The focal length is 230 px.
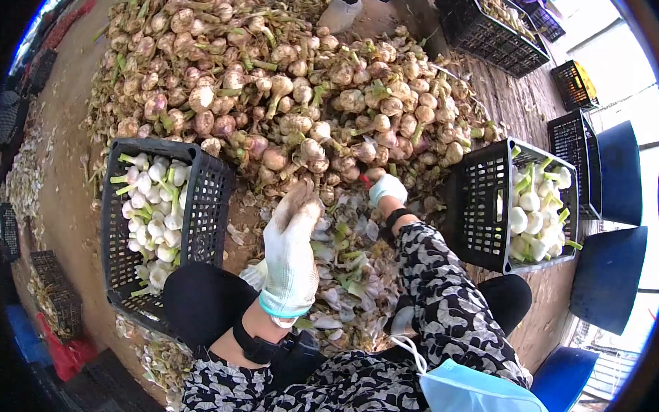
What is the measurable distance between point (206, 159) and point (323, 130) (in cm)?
27.2

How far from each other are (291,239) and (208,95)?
422 mm

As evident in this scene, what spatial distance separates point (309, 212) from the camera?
0.229m

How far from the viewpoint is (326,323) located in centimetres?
50.0

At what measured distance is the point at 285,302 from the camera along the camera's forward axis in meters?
0.205

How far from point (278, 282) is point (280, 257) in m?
0.025

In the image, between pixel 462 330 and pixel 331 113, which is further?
pixel 331 113

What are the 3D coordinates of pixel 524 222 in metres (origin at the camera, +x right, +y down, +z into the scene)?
(0.439, 0.044, 0.370)

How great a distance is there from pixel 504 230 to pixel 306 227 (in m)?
0.408

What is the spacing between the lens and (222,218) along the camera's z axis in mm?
571

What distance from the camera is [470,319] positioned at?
0.650 ft

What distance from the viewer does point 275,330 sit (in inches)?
8.21

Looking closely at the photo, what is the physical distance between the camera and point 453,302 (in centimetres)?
22.9

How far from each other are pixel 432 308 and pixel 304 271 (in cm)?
17.4

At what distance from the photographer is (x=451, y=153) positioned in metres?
0.512

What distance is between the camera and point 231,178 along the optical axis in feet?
1.877

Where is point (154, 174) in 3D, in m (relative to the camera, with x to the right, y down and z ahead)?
(-0.429, -0.072, 0.430)

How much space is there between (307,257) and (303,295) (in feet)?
0.139

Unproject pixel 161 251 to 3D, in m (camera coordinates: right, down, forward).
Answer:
(-0.450, 0.127, 0.476)
